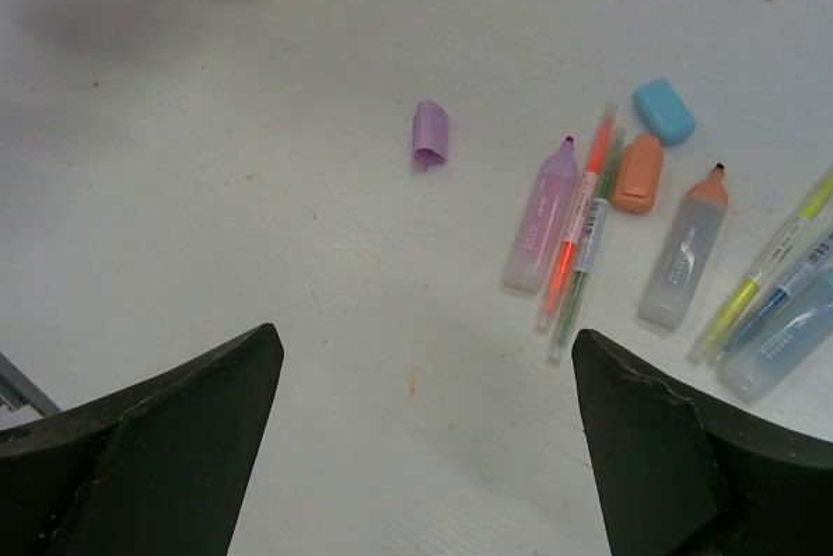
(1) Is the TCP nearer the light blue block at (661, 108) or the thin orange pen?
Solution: The thin orange pen
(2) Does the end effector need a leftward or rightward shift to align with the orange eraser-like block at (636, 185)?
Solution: Right
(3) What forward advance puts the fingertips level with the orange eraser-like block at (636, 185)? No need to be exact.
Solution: Around 16 cm
